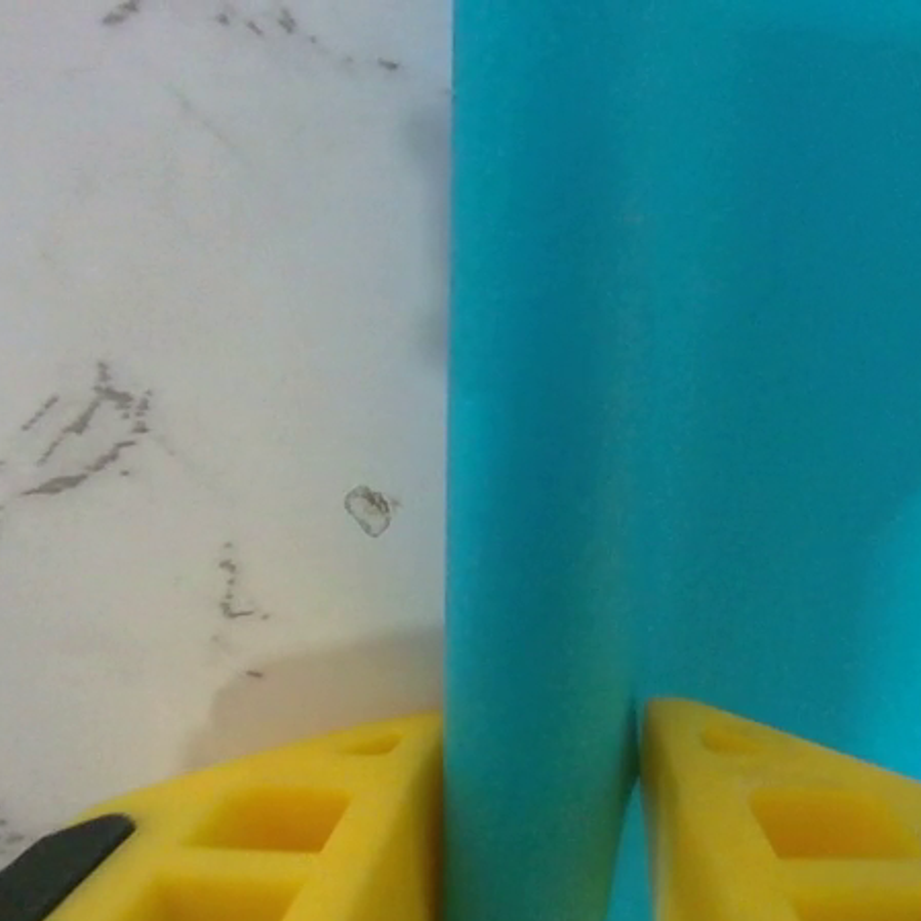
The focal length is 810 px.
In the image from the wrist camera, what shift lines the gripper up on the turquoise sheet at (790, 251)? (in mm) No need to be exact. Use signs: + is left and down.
(-26, -52)
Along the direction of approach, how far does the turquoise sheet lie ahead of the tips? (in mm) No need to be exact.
20
